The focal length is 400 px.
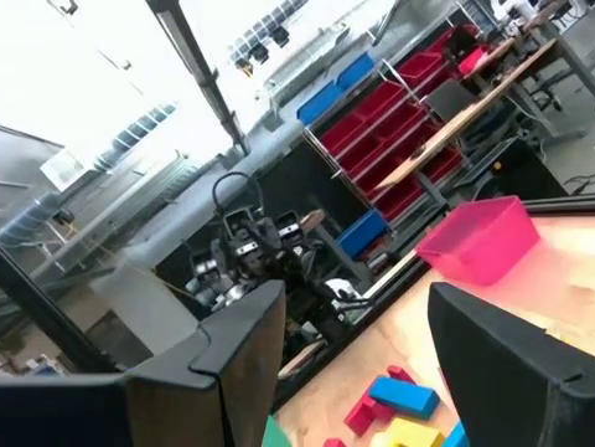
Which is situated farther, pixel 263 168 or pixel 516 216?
pixel 263 168

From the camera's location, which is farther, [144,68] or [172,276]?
[172,276]

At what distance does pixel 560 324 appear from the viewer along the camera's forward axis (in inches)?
14.89

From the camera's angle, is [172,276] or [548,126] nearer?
[548,126]

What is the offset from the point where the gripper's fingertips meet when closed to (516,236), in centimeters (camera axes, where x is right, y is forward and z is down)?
(28.7, 42.7, -0.1)

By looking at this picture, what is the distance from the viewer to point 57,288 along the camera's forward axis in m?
4.965

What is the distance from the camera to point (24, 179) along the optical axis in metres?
3.962

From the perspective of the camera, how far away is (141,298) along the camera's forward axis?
502.6cm

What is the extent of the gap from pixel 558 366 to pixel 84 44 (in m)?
3.804

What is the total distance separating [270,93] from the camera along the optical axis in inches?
182.36

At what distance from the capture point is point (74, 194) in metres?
4.111

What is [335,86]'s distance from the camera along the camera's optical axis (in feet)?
15.522

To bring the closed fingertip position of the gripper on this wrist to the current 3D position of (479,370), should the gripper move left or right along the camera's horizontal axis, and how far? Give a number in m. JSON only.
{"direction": "right", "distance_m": 0.018}

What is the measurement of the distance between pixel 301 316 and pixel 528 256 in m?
0.404

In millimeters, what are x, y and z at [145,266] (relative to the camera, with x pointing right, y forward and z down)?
(-1859, 5035, 528)

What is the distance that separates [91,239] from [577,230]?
4945 millimetres

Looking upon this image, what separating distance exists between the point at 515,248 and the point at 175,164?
4677 millimetres

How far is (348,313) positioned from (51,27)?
3.223 metres

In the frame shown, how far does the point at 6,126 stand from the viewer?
131.97 inches

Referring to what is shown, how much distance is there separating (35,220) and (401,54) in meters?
4.487

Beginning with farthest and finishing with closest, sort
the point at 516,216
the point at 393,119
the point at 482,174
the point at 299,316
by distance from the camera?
1. the point at 393,119
2. the point at 482,174
3. the point at 299,316
4. the point at 516,216

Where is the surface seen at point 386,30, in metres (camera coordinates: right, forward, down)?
(1.135, 5.020, -2.458)

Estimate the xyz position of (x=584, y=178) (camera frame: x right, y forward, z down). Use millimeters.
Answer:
(1946, 2561, -307)

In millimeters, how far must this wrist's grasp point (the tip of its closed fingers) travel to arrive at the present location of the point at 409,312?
605

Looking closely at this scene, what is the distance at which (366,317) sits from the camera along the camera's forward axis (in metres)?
0.764

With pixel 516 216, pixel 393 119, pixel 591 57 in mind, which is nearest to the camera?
pixel 516 216

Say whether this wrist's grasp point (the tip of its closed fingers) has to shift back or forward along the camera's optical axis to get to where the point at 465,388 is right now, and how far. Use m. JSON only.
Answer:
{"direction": "back", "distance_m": 0.025}
